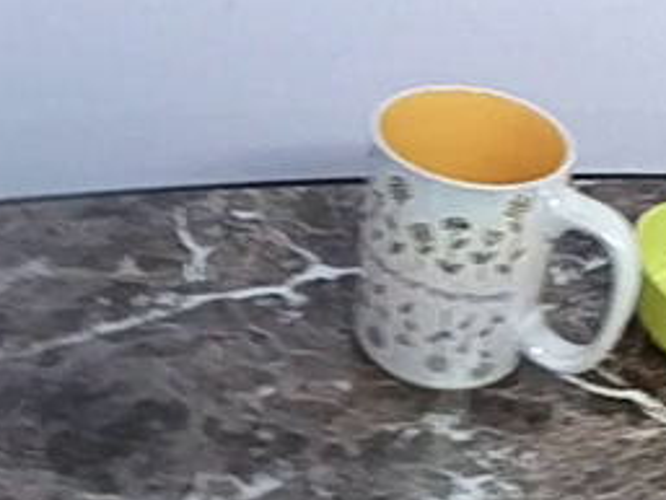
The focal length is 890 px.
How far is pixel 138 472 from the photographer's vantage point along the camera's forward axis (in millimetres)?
367

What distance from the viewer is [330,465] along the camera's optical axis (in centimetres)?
37.8

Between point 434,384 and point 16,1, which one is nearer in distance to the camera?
point 434,384

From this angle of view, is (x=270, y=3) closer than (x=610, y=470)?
No

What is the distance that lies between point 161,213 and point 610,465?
29.0cm

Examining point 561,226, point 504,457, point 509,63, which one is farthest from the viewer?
point 509,63

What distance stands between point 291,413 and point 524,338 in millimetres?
113

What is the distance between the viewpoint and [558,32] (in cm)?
55.5

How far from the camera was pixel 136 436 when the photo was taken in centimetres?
38.4

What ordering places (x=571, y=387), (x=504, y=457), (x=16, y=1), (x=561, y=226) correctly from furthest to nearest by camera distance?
(x=16, y=1)
(x=571, y=387)
(x=504, y=457)
(x=561, y=226)

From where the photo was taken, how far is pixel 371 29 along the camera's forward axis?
0.536 meters

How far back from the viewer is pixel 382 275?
15.35 inches

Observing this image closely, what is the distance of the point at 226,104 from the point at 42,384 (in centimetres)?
22.3

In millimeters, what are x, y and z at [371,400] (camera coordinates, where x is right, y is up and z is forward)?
(18, -70, 411)

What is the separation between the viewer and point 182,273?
477mm

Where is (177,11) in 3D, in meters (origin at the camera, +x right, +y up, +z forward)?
(-0.089, 0.142, 0.508)

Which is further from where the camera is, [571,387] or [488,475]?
[571,387]

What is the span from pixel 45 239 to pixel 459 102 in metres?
0.250

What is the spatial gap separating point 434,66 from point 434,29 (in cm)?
2.5

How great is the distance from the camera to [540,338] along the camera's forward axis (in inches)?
15.94

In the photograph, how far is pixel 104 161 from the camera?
55.6 cm

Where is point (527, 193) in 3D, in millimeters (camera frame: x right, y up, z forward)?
(77, 23, 346)

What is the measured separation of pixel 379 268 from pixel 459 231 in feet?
0.163
